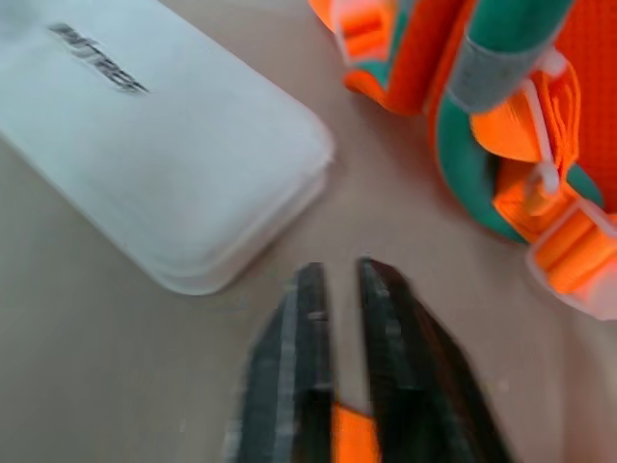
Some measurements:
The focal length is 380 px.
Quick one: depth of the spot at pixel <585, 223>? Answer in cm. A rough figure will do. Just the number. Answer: 12
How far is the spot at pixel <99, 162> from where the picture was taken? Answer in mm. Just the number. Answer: 127
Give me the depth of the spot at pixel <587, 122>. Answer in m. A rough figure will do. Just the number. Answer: 0.12
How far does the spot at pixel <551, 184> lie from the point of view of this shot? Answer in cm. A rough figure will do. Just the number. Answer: 12
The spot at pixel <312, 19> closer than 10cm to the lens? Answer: no
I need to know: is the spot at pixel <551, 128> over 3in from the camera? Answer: yes
